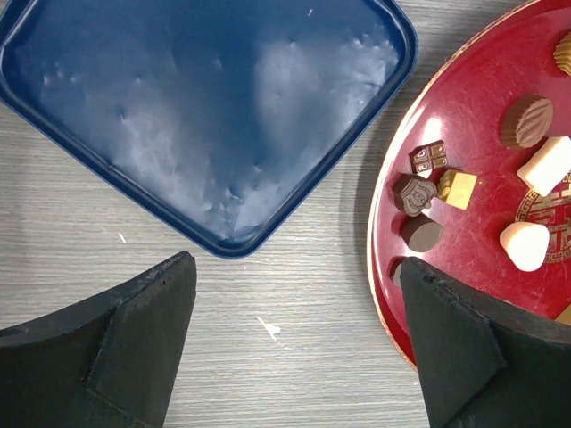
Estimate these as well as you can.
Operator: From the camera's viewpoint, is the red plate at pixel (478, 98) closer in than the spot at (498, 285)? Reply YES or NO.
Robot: YES.
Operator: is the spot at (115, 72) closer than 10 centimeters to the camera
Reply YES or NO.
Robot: NO.
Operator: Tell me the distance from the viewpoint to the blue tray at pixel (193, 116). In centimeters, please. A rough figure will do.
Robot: Roughly 24 centimeters.
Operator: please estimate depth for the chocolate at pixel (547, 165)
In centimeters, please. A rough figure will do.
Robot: Roughly 24 centimeters.
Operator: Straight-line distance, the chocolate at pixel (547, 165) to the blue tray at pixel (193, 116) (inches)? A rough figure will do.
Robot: Roughly 9 inches.
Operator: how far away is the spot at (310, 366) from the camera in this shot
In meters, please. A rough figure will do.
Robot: Roughly 0.30 meters.
